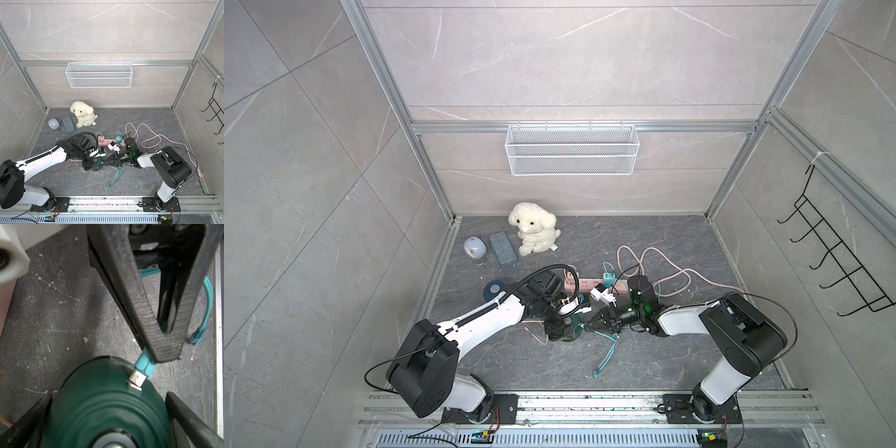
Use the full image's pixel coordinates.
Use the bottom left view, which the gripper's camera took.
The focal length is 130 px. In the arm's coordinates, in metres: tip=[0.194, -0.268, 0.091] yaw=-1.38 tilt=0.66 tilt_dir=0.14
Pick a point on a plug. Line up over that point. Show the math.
Plug: pixel (144, 364)
Going straight down, the gripper lands at: (109, 401)
Offset right in the picture ~ 0.018 m
Offset up in the picture ~ 0.028 m
Picture right, in the arm's axes = (cos(yaw), sin(yaw)) = (cos(-1.38), sin(-1.38)) = (0.190, -0.982)
Picture up, in the arm's axes = (-sin(yaw), cos(yaw)) = (0.982, 0.190)
Move = offset right * picture right + offset up * picture up = 0.018 * (0.190, -0.982) + 0.028 * (0.982, 0.190) = (0.031, -0.012) m
Target = tip + move = (0.194, -0.268) + (0.031, -0.012) = (0.225, -0.280) m
Length of the move = sqrt(0.031**2 + (-0.012)**2) = 0.033 m
Already lined up (within 0.02 m)? 0.033 >= 0.02, so no
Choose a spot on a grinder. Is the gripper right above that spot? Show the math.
Grinder: pixel (105, 410)
Going straight down, the gripper lands at: (109, 401)
Offset right in the picture ~ -0.003 m
Offset up in the picture ~ 0.007 m, after correcting for the viewing angle (in raw pixels, the point is below the landing spot)
Picture right, in the arm's axes = (cos(yaw), sin(yaw)) = (cos(-1.38), sin(-1.38)) = (0.190, -0.982)
Picture up, in the arm's axes = (-sin(yaw), cos(yaw)) = (0.982, 0.190)
Move = offset right * picture right + offset up * picture up = -0.003 * (0.190, -0.982) + 0.007 * (0.982, 0.190) = (0.006, 0.004) m
Target = tip + move = (0.194, -0.268) + (0.006, 0.004) = (0.200, -0.264) m
Length of the move = sqrt(0.006**2 + 0.004**2) = 0.007 m
Lined up (within 0.02 m)? 0.007 < 0.02, so yes
